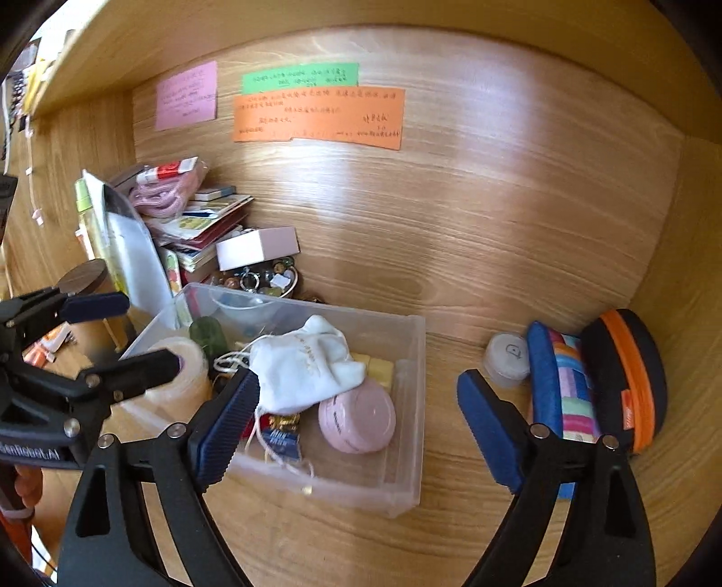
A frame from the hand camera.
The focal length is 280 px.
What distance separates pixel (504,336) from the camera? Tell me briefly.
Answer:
0.30 m from the camera.
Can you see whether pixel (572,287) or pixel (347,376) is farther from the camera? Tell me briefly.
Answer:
Looks like pixel (572,287).
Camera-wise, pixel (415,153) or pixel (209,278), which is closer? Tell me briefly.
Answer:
Should be pixel (415,153).
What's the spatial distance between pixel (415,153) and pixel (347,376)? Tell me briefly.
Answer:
About 0.21 m.
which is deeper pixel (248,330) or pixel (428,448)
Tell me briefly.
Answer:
I'd go with pixel (248,330).
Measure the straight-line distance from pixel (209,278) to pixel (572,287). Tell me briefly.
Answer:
approx 0.43 m
